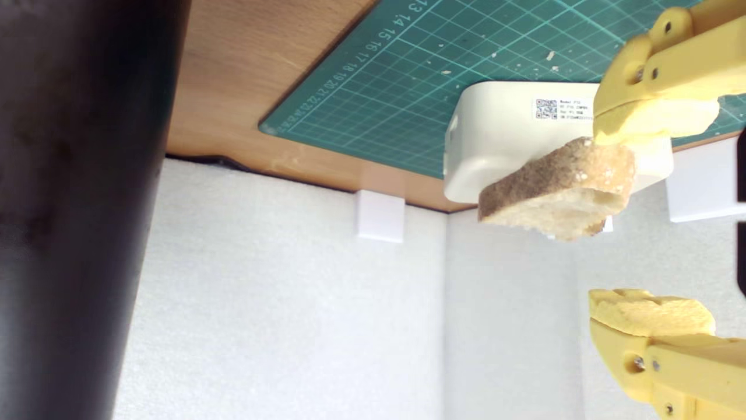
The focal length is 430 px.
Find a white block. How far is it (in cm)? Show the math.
Position in the image: (379, 206)
Edge pixels: (378, 240), (380, 194)
Span in the image = sqrt((380 - 378)^2 + (240 - 194)^2) = 46 px
Real span: about 6.9 cm
Depth = focal length * real span / span in the image = 430 * 6.9 / 46 = 64.5 cm
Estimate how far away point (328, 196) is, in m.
0.616
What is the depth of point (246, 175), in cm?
55.4
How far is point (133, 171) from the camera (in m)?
0.137
